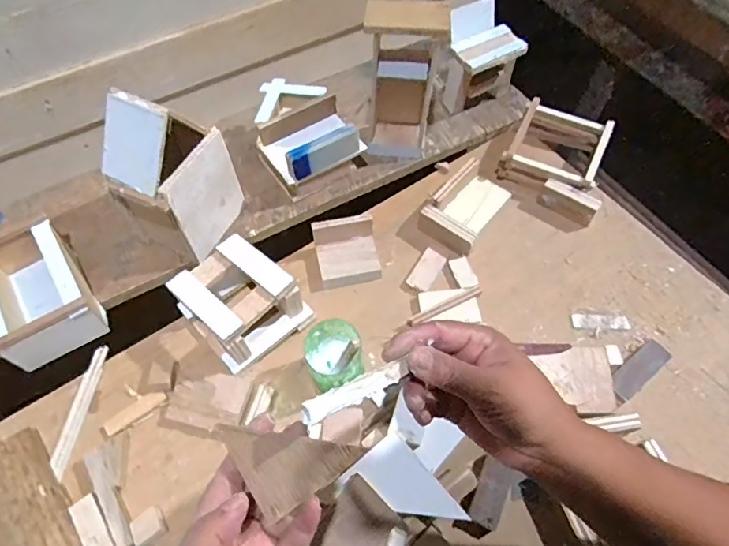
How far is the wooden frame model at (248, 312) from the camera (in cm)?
53.4
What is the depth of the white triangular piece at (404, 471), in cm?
45.7
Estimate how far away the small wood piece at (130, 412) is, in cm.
52.5
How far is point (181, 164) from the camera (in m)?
0.501
